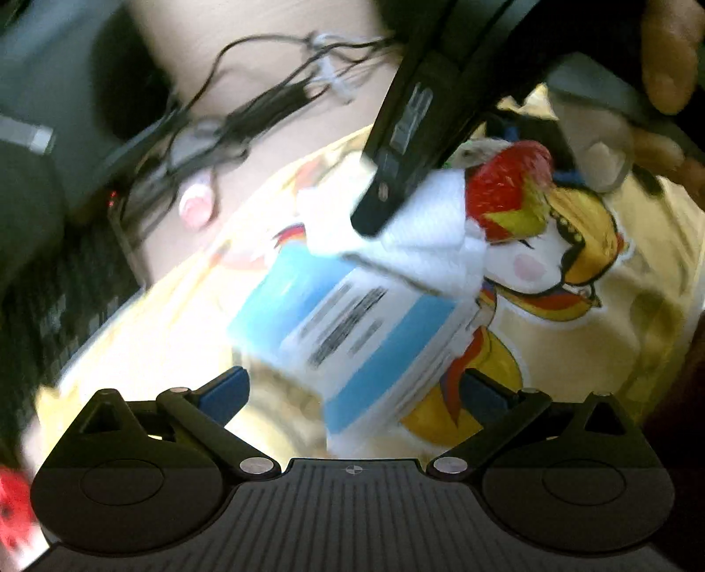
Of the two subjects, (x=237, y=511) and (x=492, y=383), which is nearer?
(x=237, y=511)

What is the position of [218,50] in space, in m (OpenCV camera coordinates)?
(-0.189, -0.328, 0.334)

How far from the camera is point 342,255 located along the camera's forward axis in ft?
0.565

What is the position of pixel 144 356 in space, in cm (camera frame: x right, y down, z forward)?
(-16.1, 4.9, 21.0)

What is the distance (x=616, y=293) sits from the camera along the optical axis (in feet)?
0.542

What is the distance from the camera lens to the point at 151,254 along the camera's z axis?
28.8 cm

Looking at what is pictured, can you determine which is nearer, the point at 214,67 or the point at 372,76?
the point at 214,67

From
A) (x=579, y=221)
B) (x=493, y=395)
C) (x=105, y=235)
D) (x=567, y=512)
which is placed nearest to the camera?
(x=567, y=512)

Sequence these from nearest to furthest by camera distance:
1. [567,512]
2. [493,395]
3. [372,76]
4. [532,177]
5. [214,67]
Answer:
[567,512] → [493,395] → [532,177] → [214,67] → [372,76]

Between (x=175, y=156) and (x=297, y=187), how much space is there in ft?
0.662

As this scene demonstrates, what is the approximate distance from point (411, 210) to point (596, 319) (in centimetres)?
13.0

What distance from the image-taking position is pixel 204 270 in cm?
24.5

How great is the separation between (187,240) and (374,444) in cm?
24.9

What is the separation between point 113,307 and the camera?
233 mm

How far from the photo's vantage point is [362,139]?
30.8 centimetres

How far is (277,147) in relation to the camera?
0.344 m

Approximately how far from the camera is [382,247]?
16.4 cm

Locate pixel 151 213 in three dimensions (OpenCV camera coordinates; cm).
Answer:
(-24.3, -9.2, 32.9)

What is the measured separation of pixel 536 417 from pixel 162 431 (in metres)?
0.106

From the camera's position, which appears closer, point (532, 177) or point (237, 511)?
point (237, 511)

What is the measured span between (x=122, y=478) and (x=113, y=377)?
223mm

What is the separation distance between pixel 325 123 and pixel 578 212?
11.27 inches

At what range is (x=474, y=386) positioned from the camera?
4.53 inches
